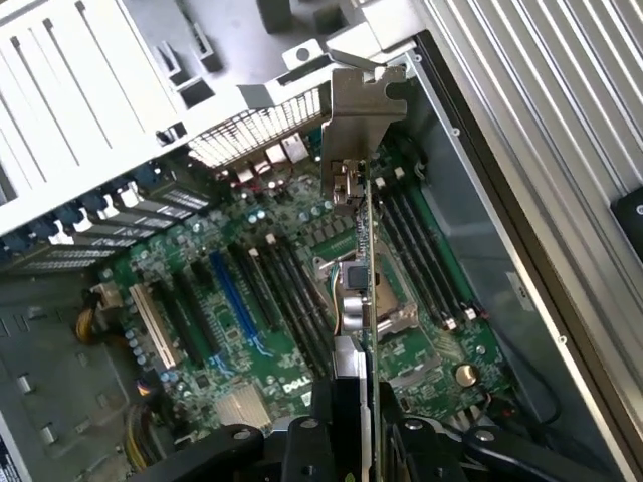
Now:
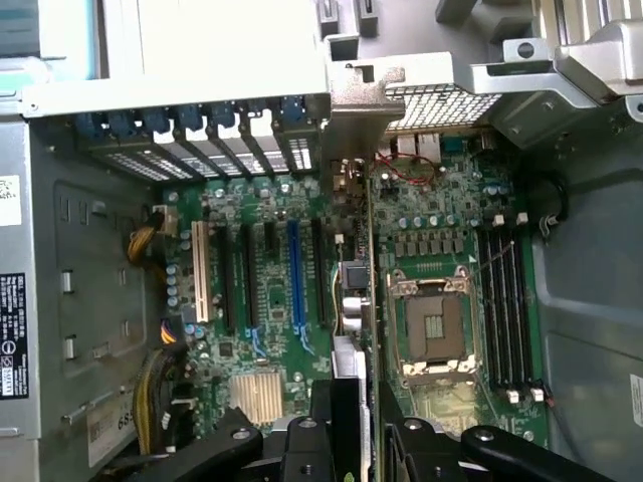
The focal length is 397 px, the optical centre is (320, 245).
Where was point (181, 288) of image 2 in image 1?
[145, 346]
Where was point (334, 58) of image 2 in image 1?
[189, 104]
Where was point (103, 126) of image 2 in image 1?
[5, 248]
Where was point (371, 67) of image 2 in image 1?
[180, 123]
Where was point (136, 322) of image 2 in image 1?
[113, 390]
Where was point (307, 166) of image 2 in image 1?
[203, 203]
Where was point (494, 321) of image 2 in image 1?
[414, 267]
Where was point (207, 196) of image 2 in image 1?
[135, 261]
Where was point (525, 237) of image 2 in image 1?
[412, 186]
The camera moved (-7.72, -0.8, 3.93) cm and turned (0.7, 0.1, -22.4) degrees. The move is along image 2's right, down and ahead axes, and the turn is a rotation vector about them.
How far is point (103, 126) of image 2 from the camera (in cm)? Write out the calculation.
In image 1: (5, 248)
Lens distortion: small
Corrected for the turn = (5, 248) rotated by (-0.7, -0.1, 22.4) degrees = (26, 132)
Shift in x = 26 - 103 = -77 px
Pixels from centre = 26 - 320 = -294 px
Depth = (focal length * move right - pixels from centre * move ahead) / shift = (397 * (-7.72) - (-294) * 3.93) / (-77) = (-3064.84 - (-1155.42)) / (-77) = -1909.42 / (-77) = 24.8 cm
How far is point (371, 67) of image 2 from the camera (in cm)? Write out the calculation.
In image 1: (180, 123)
Lens distortion: small
Corrected for the turn = (180, 123) rotated by (-0.7, -0.1, 22.4) degrees = (236, 84)
Shift in x = 236 - 371 = -135 px
Pixels from centre = 236 - 320 = -84 px
Depth = (focal length * move right - pixels from centre * move ahead) / shift = (397 * (-7.72) - (-84) * 3.93) / (-135) = (-3064.84 - (-330.12)) / (-135) = -2734.72 / (-135) = 20.3 cm
